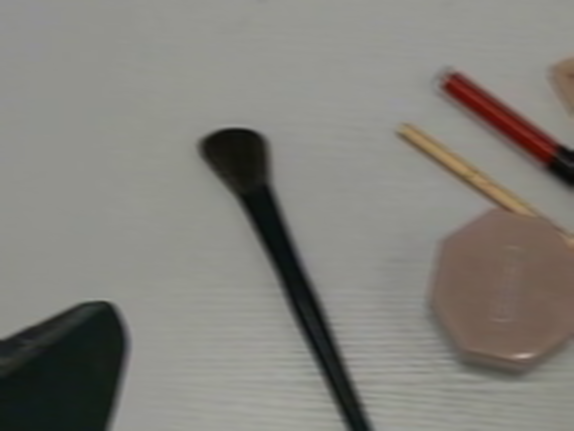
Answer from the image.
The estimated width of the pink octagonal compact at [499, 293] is 0.06 m.
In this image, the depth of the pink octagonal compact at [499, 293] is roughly 0.36 m.
